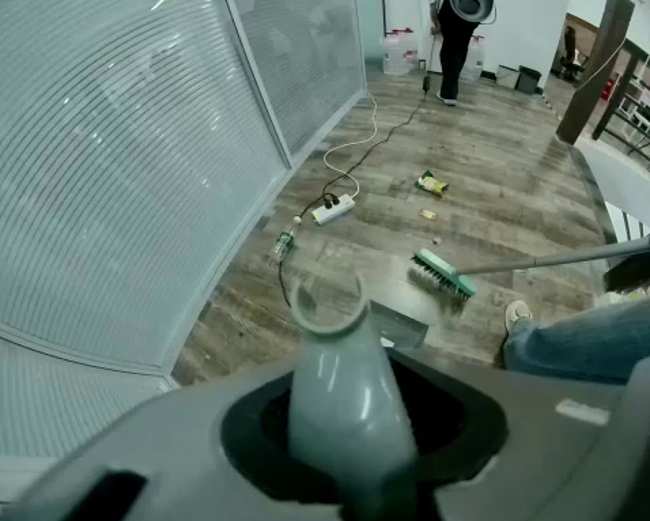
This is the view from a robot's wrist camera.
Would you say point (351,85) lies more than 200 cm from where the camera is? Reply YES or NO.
NO.
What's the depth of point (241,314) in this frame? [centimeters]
The depth is 82.7 cm.
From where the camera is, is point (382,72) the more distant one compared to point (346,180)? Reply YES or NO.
YES.
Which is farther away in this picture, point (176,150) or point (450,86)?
The more distant is point (450,86).
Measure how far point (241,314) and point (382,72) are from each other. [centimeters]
Best guess: 281.9 cm.
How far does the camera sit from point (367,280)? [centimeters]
Point (367,280) sits about 76.2 cm away.
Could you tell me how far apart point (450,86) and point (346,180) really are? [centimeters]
It comes to 129.8 cm.
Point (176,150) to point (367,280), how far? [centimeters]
Best guess: 85.0 cm.
